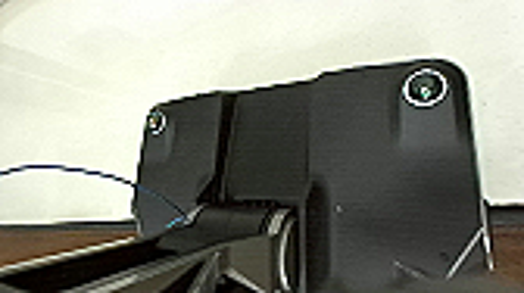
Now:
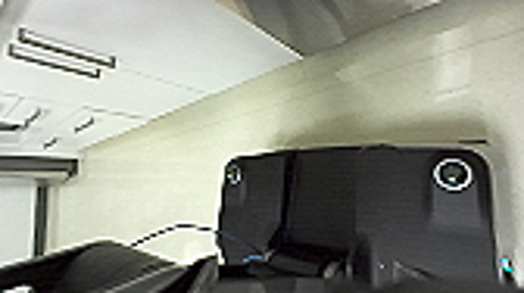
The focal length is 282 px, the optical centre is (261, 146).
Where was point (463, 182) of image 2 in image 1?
[436, 95]
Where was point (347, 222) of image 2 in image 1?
[298, 164]
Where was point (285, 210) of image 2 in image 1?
[221, 159]
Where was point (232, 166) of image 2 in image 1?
[155, 114]
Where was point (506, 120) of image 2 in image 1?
[458, 60]
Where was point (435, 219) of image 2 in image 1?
[404, 143]
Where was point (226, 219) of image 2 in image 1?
[146, 175]
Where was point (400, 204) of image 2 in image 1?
[363, 129]
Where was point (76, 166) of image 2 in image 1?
out of view
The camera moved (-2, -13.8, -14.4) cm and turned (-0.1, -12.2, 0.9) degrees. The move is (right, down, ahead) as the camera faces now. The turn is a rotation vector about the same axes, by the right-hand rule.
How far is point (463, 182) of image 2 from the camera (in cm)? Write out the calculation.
In image 1: (436, 95)
Lens distortion: small
Without the rotation = (436, 95) rotated by (0.1, 12.2, -0.9) degrees = (533, 81)
Parallax in y = 81 - 182 = -101 px
Pixels from centre = 81 - 146 = -65 px
Depth = (focal length * move down - pixels from centre * move ahead) / parallax = (282 * (-13.8) - (-65) * (-14.4)) / (-101) = (-3891.6 - 936) / (-101) = -4827.6 / (-101) = 47.8 cm
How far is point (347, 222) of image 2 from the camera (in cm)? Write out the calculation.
In image 1: (298, 164)
Lens distortion: small
Without the rotation = (298, 164) rotated by (0.1, 12.2, -0.9) degrees = (362, 163)
Parallax in y = 163 - 222 = -59 px
Pixels from centre = 163 - 146 = 17 px
Depth = (focal length * move down - pixels from centre * move ahead) / parallax = (282 * (-13.8) - 17 * (-14.4)) / (-59) = (-3891.6 - (-244.8)) / (-59) = -3646.8 / (-59) = 61.8 cm
